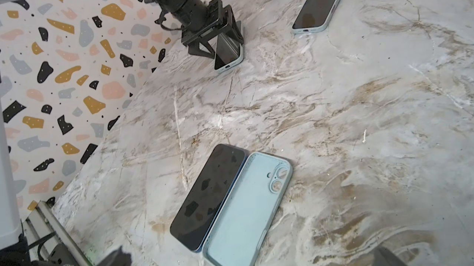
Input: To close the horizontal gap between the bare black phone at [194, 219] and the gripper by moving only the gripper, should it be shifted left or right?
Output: left
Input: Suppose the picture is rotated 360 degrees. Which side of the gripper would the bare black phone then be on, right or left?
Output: left
